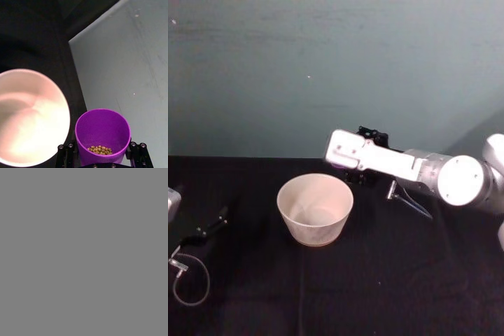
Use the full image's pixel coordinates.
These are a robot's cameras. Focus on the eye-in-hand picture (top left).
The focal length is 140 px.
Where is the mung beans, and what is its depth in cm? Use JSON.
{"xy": [100, 150], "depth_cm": 15.7}
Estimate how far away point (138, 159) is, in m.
0.12
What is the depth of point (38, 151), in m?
0.20
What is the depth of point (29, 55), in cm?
32.3
